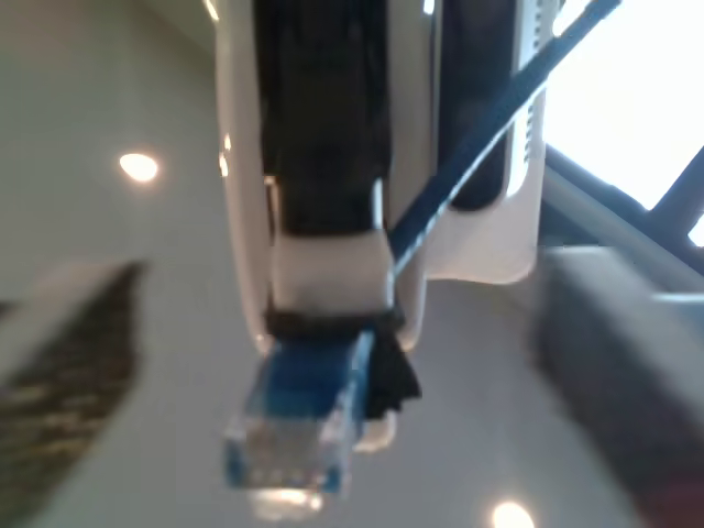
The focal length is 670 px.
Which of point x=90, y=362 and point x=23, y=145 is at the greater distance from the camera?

point x=23, y=145

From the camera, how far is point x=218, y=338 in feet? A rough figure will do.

5

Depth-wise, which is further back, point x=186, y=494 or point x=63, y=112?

point x=63, y=112

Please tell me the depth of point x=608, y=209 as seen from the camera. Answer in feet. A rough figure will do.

6

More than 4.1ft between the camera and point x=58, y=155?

yep

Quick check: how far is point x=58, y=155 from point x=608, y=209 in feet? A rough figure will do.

5

